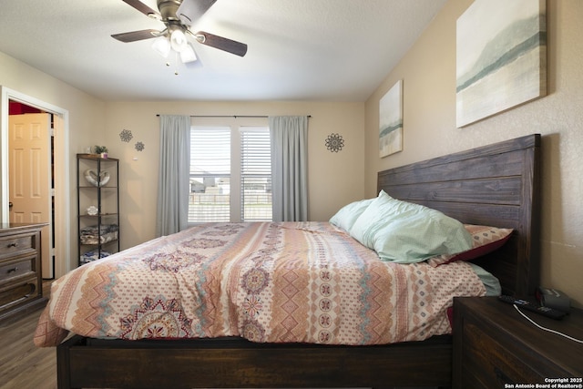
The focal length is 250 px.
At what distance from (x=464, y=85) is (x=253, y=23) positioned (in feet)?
5.35

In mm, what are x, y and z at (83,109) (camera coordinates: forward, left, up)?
(3480, 2886, 1175)

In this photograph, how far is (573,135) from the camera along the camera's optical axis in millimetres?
1006

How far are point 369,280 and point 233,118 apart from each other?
3334 mm

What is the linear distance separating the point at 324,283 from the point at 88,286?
1082mm

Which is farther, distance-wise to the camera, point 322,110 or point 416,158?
point 322,110

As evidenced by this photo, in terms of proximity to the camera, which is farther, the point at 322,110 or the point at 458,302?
the point at 322,110

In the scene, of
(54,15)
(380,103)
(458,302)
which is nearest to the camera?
(458,302)

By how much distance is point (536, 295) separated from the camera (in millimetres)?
1095

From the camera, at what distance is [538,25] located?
1114 mm

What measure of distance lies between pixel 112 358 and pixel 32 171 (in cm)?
338

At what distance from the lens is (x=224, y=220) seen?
393cm

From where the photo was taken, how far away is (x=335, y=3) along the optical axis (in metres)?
1.83

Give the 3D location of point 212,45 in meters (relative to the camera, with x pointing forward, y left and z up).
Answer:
(1.99, 0.62, 1.18)

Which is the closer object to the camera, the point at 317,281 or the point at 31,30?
the point at 317,281

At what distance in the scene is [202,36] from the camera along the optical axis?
187 centimetres

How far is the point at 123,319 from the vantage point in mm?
1141

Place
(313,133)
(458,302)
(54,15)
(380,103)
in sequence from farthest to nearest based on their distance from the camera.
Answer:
(313,133) > (380,103) > (54,15) > (458,302)

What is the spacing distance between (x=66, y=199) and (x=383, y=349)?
13.0 feet

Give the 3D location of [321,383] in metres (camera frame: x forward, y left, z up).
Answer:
(1.19, -0.14, -0.90)

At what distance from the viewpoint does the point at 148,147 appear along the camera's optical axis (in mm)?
3842

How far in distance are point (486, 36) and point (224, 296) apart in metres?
1.99

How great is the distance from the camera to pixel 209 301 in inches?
46.2
